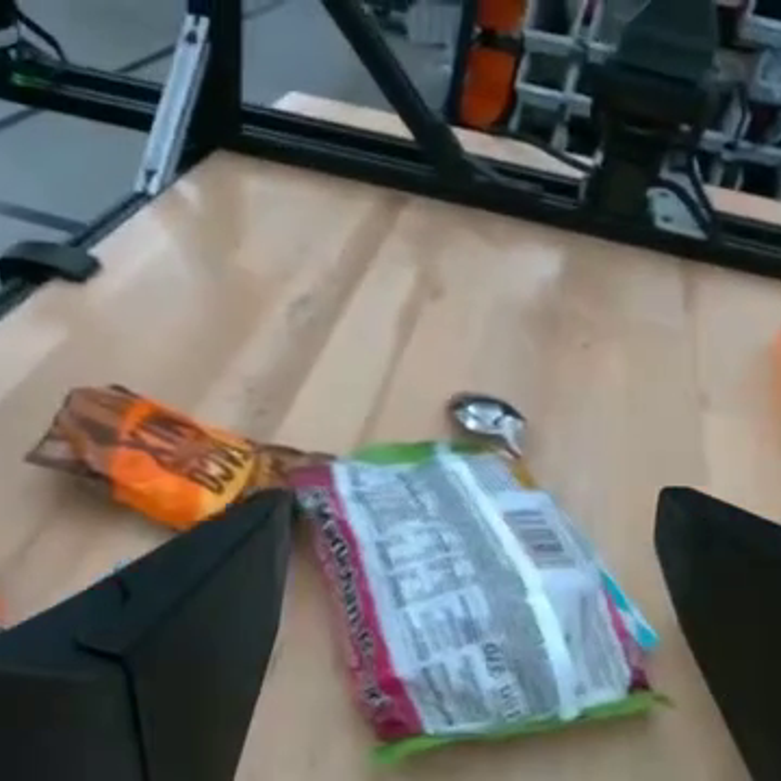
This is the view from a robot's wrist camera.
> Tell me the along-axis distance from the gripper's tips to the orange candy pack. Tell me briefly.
Roughly 186 millimeters ahead of the tips.
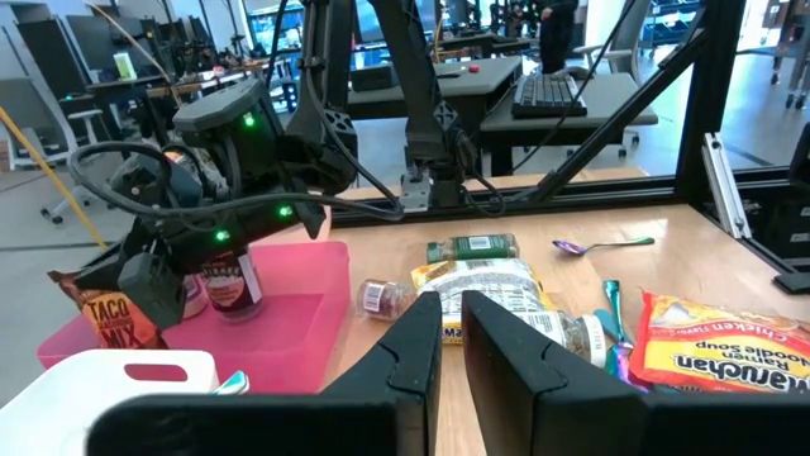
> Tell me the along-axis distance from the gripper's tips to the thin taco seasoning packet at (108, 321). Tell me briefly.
Roughly 235 millimeters ahead of the tips.
